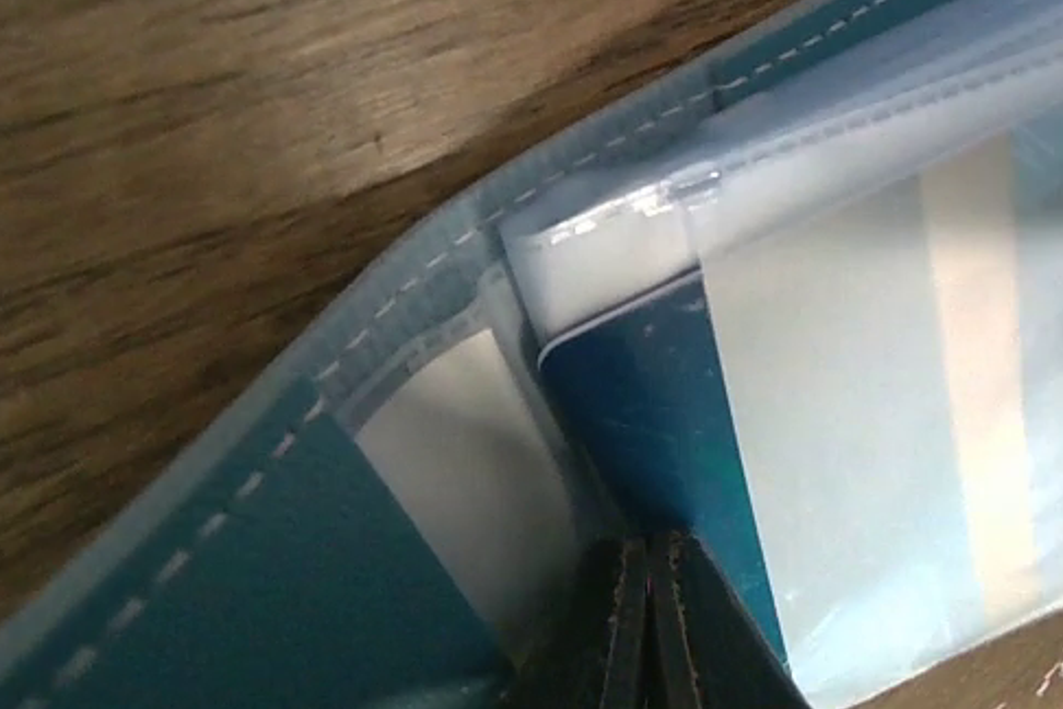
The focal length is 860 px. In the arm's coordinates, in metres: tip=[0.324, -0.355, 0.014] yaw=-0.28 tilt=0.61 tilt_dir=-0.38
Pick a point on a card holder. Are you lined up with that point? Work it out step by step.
Card holder: at (197, 620)
Going straight down, the gripper lands at: (620, 555)
Error right in the image ~ -0.042 m
Error up in the image ~ 0.022 m (measured parallel to the ground, though from here the point appears below the landing spot)
Image right, in the arm's axes = (cos(yaw), sin(yaw)) = (cos(-0.28), sin(-0.28)) = (0.961, -0.276)
Image up, in the arm's axes = (-sin(yaw), cos(yaw)) = (0.276, 0.961)
Move = error right * image right + error up * image up = -0.042 * (0.961, -0.276) + 0.022 * (0.276, 0.961) = (-0.034, 0.033) m
Target = tip + move = (0.324, -0.355) + (-0.034, 0.033) = (0.290, -0.322) m
Distance to move = sqrt((-0.034)**2 + 0.033**2) = 0.047 m
Lined up (within 0.02 m)? 0.047 >= 0.02, so no
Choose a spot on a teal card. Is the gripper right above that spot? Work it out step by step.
Teal card: at (644, 399)
Going straight down, the gripper lands at: (620, 555)
Error right in the image ~ -0.003 m
Error up in the image ~ 0.028 m
Image right, in the arm's axes = (cos(yaw), sin(yaw)) = (cos(-0.28), sin(-0.28)) = (0.961, -0.276)
Image up, in the arm's axes = (-sin(yaw), cos(yaw)) = (0.276, 0.961)
Move = error right * image right + error up * image up = -0.003 * (0.961, -0.276) + 0.028 * (0.276, 0.961) = (0.005, 0.028) m
Target = tip + move = (0.324, -0.355) + (0.005, 0.028) = (0.329, -0.327) m
Distance to move = sqrt(0.005**2 + 0.028**2) = 0.028 m
Lined up (within 0.02 m)? 0.028 >= 0.02, so no
